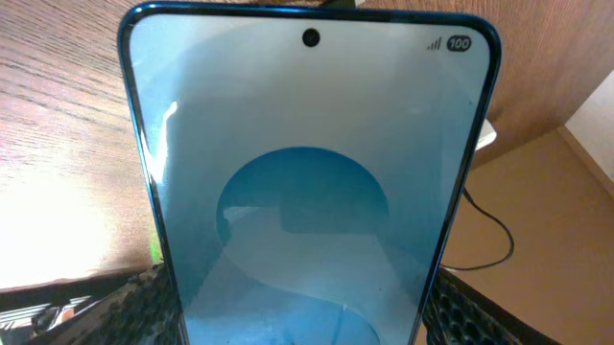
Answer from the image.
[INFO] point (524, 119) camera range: 0.523m
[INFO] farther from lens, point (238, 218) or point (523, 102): point (523, 102)
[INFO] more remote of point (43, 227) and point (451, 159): point (43, 227)
